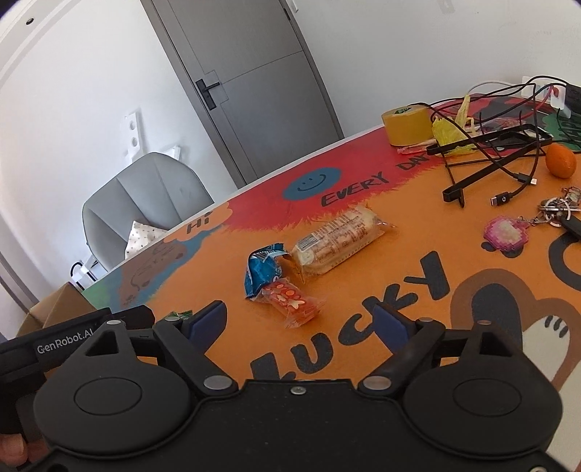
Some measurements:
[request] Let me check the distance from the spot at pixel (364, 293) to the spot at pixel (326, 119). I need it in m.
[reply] 1.810 metres
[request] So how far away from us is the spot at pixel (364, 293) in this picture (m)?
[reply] 0.201 metres
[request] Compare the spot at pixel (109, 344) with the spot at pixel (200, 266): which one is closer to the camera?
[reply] the spot at pixel (109, 344)
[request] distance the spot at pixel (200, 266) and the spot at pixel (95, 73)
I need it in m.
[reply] 1.893 metres
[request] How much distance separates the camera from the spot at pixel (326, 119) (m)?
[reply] 1.772 metres
